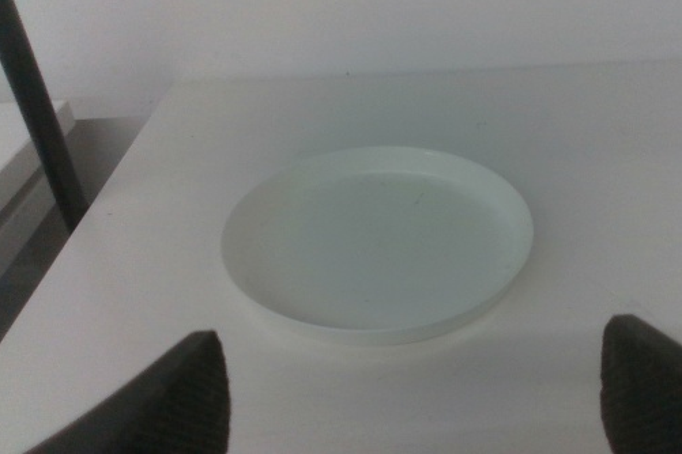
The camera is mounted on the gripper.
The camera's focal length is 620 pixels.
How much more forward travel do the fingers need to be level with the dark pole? 0.286 meters
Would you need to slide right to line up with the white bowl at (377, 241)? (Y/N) N
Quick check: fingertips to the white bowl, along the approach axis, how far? 0.256 meters
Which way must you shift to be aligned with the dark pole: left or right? Left
